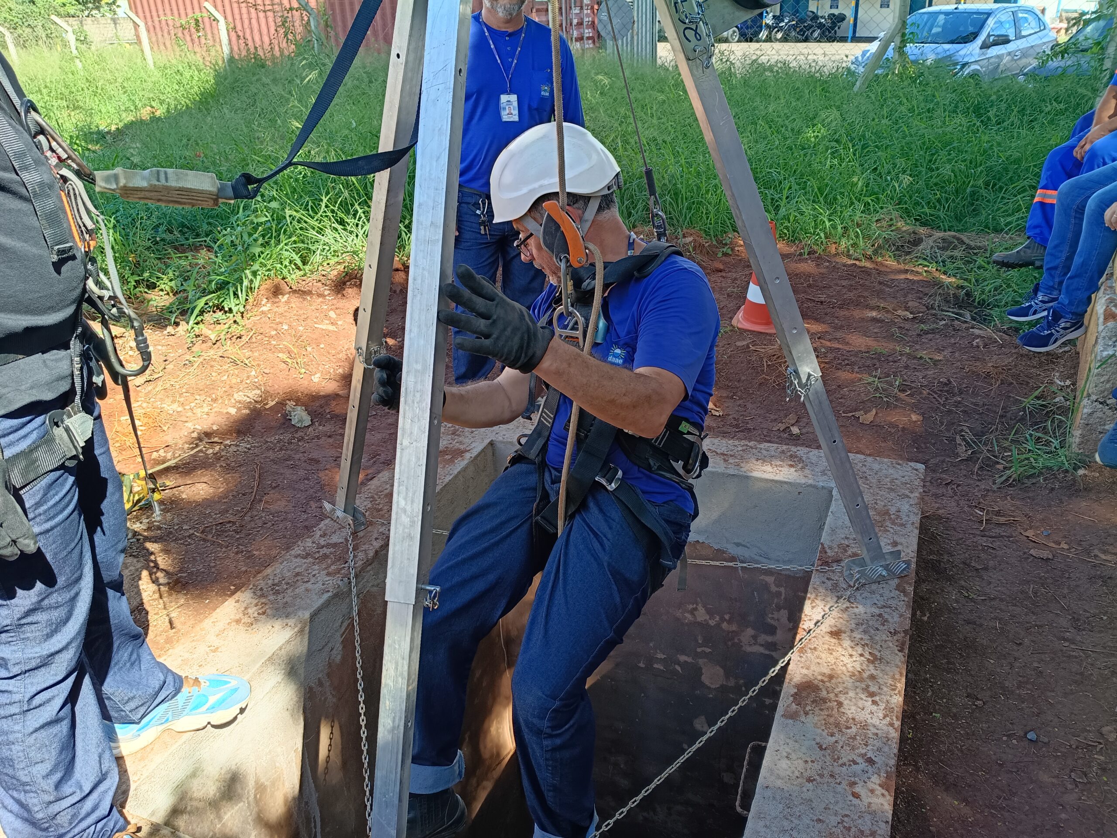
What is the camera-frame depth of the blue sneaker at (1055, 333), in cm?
358.0
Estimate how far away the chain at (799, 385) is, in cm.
196.0
